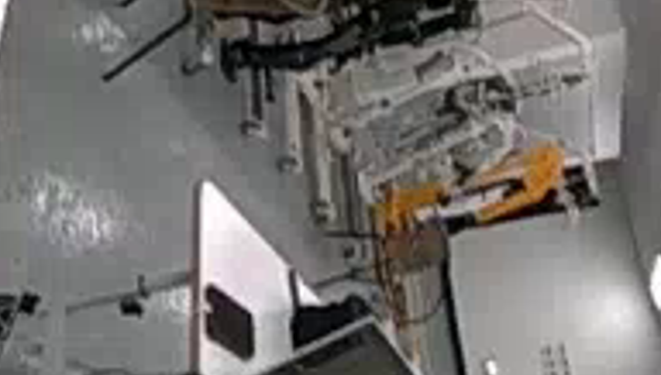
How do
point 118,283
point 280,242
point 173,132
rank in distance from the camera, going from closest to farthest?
point 118,283
point 173,132
point 280,242

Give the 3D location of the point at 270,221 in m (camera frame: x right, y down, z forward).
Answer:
(-0.309, 0.167, 3.772)

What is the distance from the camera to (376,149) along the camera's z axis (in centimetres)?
568.5

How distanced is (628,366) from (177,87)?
584.2 cm

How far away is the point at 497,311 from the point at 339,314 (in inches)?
254.60

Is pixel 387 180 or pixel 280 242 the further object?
pixel 387 180

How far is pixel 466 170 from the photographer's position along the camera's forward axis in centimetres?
506.1

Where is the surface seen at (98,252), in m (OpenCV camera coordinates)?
(-0.699, 0.195, 2.219)

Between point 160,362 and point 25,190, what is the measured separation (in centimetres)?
72.5

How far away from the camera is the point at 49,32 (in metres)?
2.161

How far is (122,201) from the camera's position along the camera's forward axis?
2406 mm

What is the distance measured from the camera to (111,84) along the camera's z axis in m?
2.467

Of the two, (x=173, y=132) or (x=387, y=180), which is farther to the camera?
(x=387, y=180)

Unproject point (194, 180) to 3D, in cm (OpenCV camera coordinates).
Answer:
(-54.8, -3.0, 297.0)

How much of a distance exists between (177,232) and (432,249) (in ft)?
7.123

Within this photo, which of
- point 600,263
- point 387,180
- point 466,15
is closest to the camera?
point 466,15

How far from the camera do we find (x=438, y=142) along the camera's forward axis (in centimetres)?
516.3

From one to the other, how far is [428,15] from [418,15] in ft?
0.157

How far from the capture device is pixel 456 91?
4.202 meters

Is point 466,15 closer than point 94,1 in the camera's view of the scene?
No

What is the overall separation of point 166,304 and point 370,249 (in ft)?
10.238

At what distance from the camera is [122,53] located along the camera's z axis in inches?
101.53

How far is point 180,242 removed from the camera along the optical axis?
2.759 m
